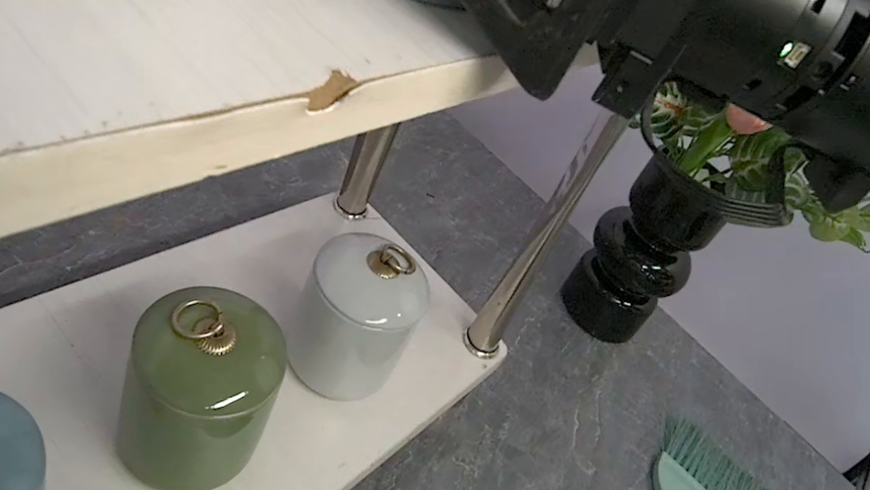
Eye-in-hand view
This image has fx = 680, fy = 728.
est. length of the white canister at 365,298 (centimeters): 10
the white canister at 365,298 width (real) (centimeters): 7
